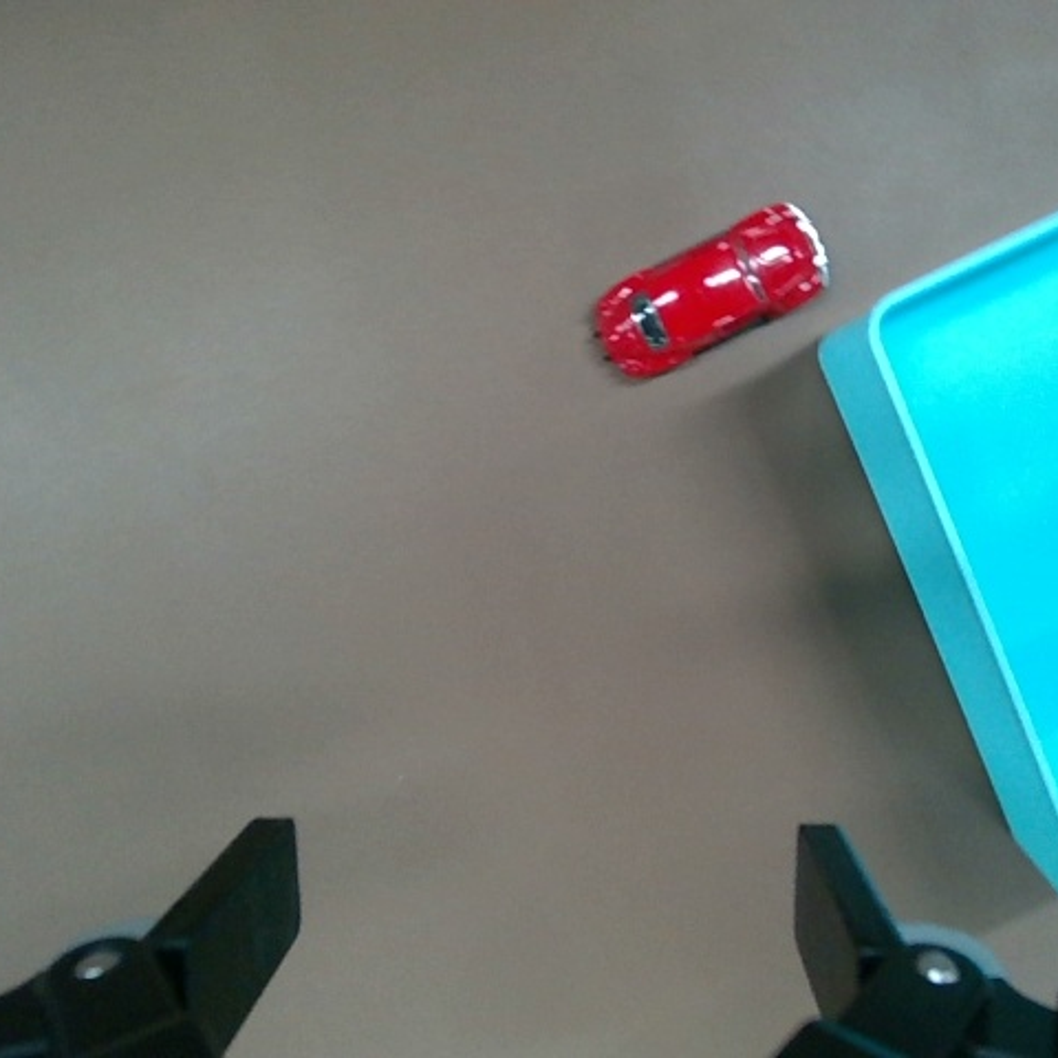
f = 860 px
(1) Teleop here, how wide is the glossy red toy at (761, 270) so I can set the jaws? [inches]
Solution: 1.7 inches
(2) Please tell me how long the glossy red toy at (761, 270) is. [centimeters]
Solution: 11.1 centimeters
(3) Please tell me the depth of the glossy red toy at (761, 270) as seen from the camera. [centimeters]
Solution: 38.6 centimeters
